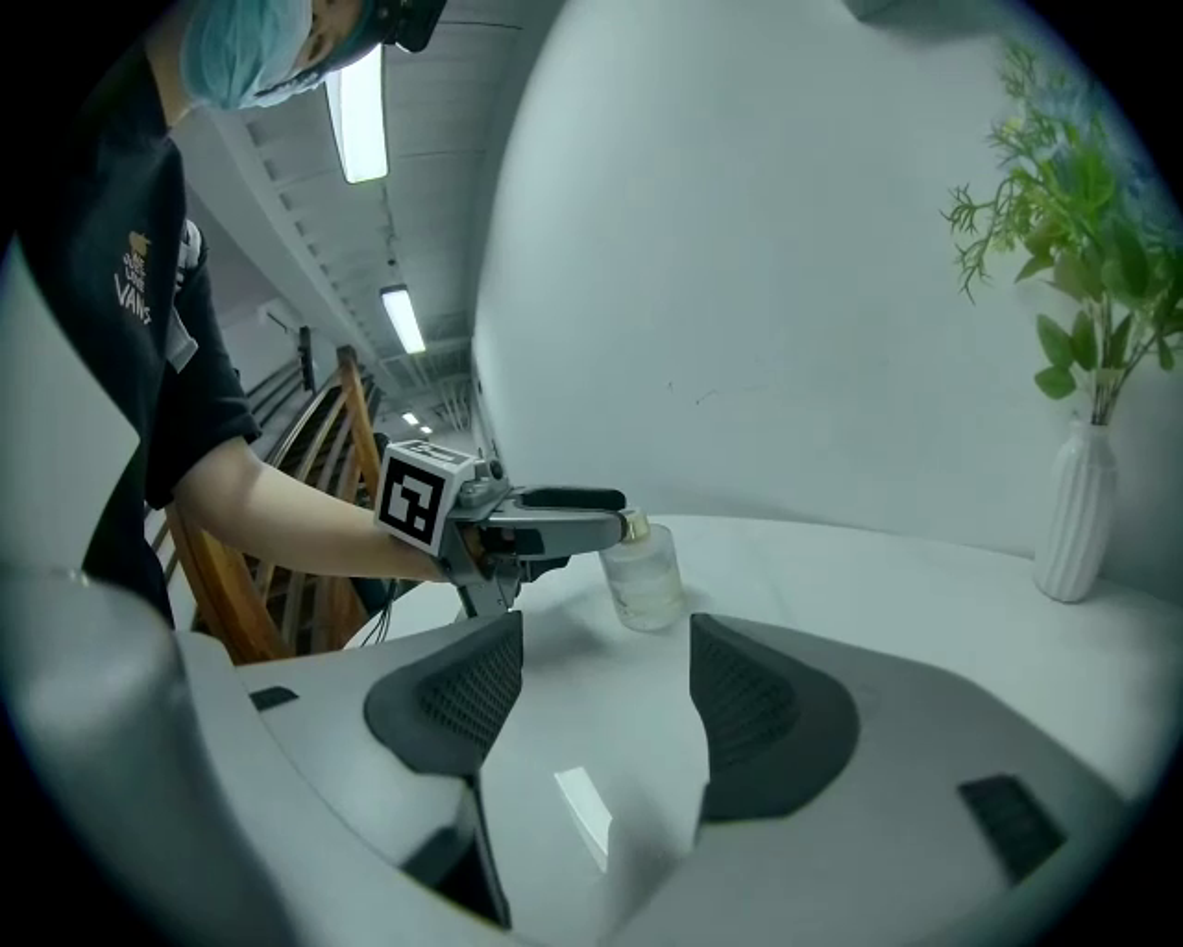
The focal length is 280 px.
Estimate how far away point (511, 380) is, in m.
1.678
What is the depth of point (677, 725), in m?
0.154
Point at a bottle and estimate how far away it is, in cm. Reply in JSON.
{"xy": [647, 576], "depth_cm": 22.9}
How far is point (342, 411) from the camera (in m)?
2.049
